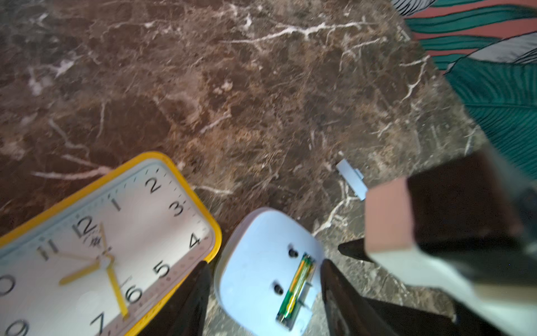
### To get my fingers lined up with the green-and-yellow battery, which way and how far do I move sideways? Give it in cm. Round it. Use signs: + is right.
2

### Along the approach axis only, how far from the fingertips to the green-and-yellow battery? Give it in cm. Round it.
3

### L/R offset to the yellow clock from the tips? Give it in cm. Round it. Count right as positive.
-12

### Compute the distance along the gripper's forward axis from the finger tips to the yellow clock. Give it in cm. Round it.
3

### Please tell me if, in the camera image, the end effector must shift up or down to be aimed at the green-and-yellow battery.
down

